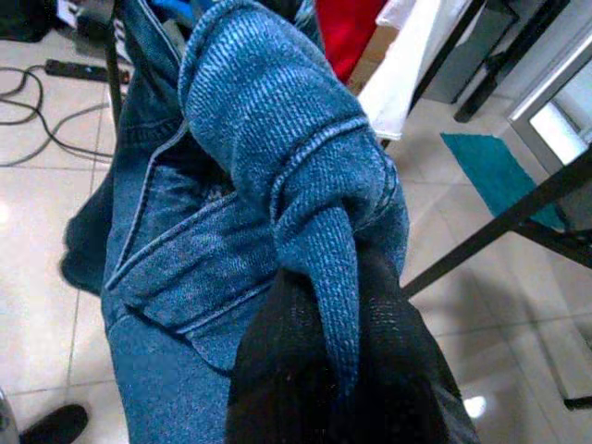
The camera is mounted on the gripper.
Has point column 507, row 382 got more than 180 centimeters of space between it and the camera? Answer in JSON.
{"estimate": false}

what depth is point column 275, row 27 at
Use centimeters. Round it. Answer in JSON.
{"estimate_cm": 8}

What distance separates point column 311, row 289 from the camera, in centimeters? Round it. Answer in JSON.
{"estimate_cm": 6}

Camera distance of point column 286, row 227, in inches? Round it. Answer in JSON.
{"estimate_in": 3}

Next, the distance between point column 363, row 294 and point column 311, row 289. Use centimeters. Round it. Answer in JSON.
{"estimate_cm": 1}

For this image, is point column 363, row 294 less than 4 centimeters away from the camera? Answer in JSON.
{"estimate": false}

